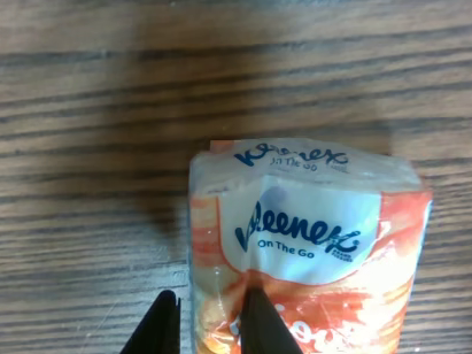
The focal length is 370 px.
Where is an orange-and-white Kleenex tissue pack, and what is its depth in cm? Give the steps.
Location: (310, 207)
Endpoints: (191, 260), (417, 260)
Apparent size = 417 - 191 = 226 px
Real size ≈ 5.2 cm
Distance = focal length × real size / apparent size = 370 × 5.2 / 226 = 8.5 cm
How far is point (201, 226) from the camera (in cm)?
8.3
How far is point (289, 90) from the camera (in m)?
0.090
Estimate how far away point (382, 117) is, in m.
0.093
